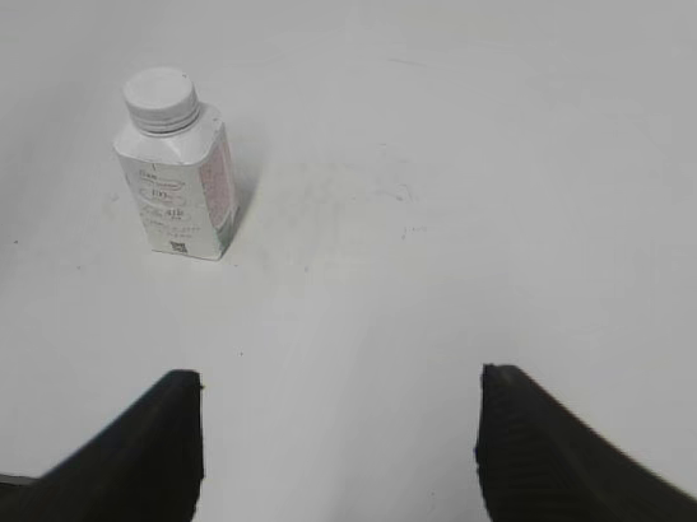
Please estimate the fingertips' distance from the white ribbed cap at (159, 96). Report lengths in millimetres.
284 millimetres
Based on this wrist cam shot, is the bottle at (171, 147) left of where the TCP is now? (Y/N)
Y
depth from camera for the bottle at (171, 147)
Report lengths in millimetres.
362 millimetres
